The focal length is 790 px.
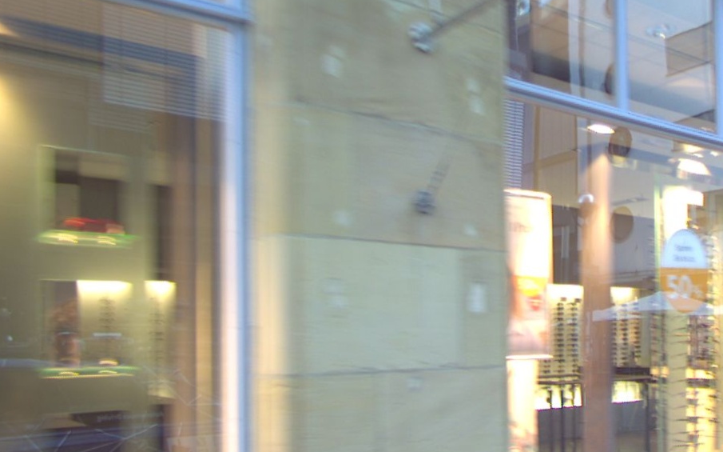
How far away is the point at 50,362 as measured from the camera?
9.12 feet

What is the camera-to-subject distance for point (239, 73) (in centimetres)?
286

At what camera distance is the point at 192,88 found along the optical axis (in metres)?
3.05

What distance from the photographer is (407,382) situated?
286cm

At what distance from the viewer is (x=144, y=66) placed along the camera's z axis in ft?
10.0

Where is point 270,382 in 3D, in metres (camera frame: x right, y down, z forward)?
(-0.30, 0.51, 2.68)

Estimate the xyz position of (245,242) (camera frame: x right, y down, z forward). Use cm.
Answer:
(-40, 6, 284)

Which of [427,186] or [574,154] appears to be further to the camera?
[574,154]

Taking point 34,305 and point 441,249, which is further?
point 441,249

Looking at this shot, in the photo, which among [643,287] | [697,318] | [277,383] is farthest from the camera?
[643,287]

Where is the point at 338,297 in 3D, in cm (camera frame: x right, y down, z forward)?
(-8, 24, 277)

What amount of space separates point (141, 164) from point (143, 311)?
0.50m

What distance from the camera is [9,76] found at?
2806 mm

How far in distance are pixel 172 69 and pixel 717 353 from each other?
4.07 metres

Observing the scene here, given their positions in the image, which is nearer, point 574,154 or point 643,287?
point 574,154

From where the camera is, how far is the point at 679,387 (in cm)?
479

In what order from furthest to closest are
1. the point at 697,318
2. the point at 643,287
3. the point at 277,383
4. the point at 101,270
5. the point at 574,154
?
the point at 643,287
the point at 574,154
the point at 697,318
the point at 101,270
the point at 277,383

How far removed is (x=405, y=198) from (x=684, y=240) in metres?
2.04

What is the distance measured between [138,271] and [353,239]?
2.58 ft

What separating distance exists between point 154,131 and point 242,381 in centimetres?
96

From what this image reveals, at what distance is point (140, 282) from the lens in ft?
9.62

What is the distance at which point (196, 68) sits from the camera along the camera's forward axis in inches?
114

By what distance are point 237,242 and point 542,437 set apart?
9.34m
